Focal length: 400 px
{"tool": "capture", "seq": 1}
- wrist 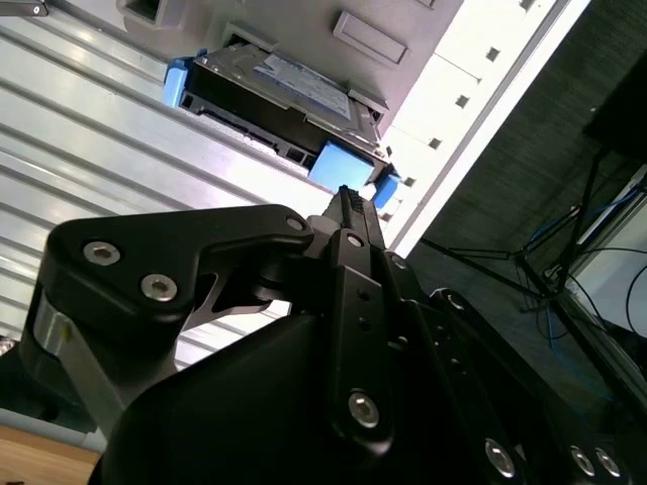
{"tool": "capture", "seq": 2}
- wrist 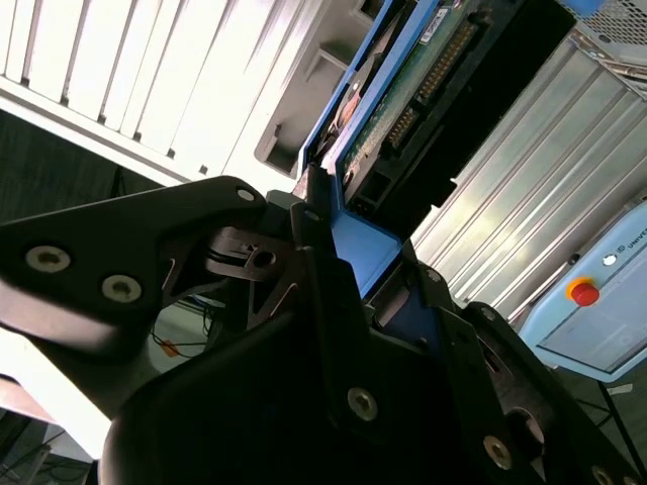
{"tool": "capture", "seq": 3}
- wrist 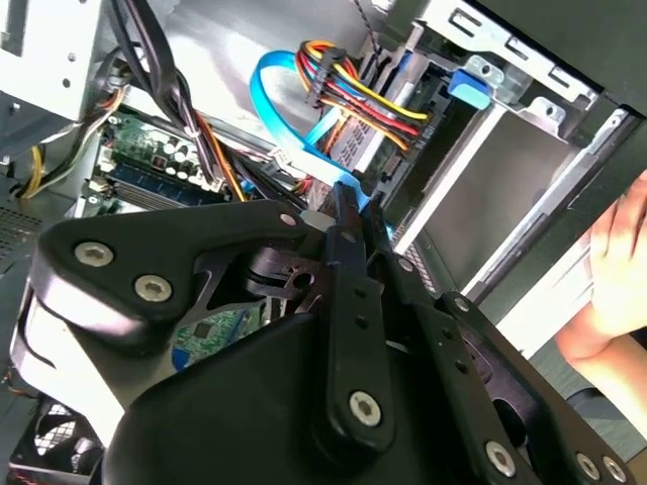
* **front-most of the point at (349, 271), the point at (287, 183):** The point at (349, 271).
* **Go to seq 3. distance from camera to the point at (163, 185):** 30.8 centimetres.
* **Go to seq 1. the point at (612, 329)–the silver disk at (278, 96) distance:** 157.1 centimetres.
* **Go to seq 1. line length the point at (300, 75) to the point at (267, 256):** 18.9 centimetres.
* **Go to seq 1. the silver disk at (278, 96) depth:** 18.4 centimetres.
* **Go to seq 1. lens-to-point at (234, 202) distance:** 37.4 centimetres.
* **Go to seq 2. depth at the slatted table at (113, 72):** 41.0 centimetres.
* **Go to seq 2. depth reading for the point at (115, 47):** 39.8 centimetres.
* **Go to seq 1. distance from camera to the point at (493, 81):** 31.8 centimetres.
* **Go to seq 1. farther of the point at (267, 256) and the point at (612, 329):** The point at (612, 329).
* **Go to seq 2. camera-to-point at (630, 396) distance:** 192.0 centimetres.
